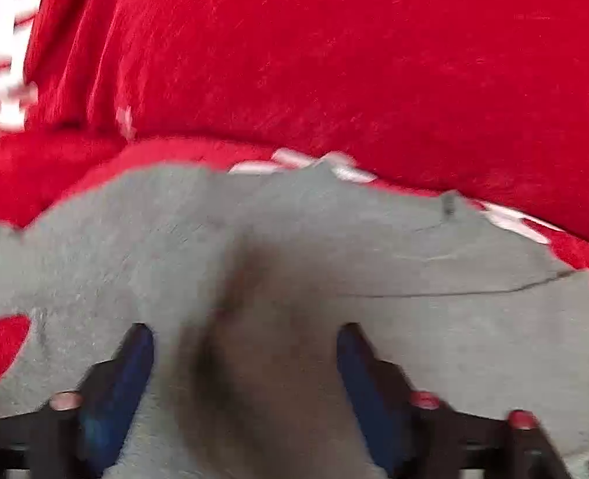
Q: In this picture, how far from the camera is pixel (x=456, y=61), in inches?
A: roughly 8.8 in
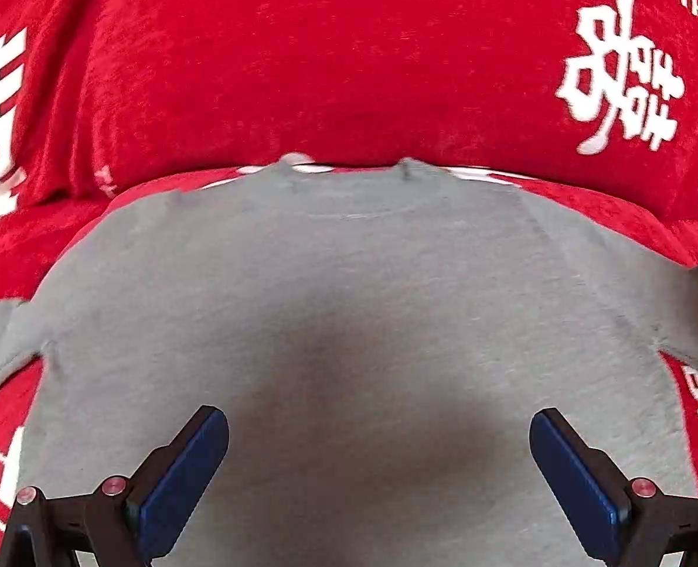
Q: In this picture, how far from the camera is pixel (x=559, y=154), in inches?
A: roughly 12.7 in
